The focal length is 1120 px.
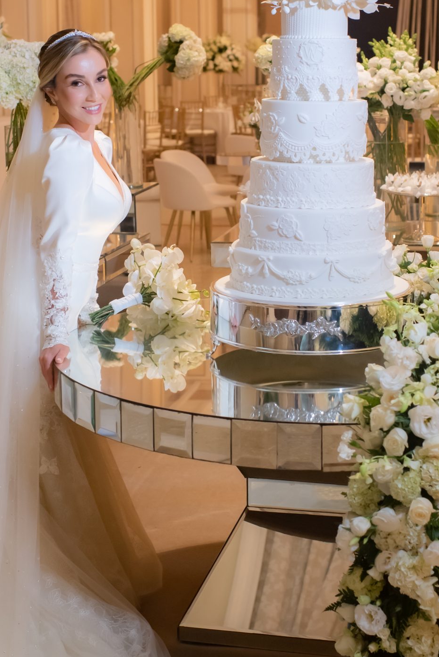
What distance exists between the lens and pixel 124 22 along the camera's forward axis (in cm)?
1486

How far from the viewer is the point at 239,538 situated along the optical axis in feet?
12.7

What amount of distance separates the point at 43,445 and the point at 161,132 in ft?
37.1

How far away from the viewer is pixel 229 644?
3480 mm

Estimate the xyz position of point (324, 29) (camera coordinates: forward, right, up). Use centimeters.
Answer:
(316, 30, 85)

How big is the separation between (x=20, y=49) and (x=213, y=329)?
6.58ft

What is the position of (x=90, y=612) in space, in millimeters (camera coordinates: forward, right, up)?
(3147, -357, -784)

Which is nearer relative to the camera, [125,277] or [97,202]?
[97,202]

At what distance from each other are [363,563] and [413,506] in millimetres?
301

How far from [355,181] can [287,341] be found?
50cm

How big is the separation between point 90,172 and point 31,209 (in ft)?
0.73

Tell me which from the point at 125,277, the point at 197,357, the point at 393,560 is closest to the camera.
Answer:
the point at 393,560

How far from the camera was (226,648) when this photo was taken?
11.7 ft

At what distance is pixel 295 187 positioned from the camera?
316 cm

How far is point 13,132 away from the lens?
4.99 meters

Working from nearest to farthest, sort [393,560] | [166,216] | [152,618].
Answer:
1. [393,560]
2. [152,618]
3. [166,216]

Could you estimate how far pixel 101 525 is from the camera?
137 inches

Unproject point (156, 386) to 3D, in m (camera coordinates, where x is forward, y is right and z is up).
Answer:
(2.86, -0.16, -0.15)

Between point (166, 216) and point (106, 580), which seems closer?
point (106, 580)

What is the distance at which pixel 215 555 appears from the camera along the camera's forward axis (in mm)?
4263

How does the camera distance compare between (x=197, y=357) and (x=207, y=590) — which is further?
(x=207, y=590)

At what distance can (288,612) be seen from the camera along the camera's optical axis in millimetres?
3553

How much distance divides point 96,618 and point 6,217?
1.20 metres
